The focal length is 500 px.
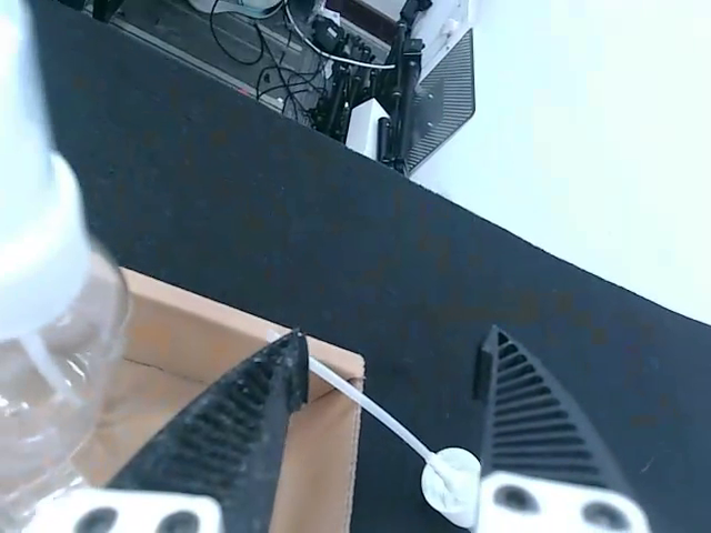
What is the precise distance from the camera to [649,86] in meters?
0.427

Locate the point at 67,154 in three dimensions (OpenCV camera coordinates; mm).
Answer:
(-98, -36, 176)

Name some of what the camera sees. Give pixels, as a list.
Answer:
- thin dip tube [408, 439]

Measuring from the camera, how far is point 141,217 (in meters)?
0.180

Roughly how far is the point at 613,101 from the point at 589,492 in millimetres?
456

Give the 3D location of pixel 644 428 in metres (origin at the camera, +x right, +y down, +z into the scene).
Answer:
(0.161, 0.092, 0.277)

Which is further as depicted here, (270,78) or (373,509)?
(270,78)

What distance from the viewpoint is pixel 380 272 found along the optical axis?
0.224 metres

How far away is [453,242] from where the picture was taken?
25.0 cm

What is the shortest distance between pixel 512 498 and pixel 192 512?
4.7cm

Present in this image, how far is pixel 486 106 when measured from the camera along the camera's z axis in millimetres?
566

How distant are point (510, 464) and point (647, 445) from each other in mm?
241

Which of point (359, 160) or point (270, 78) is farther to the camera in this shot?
point (270, 78)

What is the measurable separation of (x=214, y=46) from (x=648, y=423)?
555mm

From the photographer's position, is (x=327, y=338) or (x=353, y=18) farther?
(x=353, y=18)

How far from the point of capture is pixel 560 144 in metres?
0.481

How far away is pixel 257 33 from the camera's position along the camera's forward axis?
61.5 centimetres

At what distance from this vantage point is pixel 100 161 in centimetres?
18.0
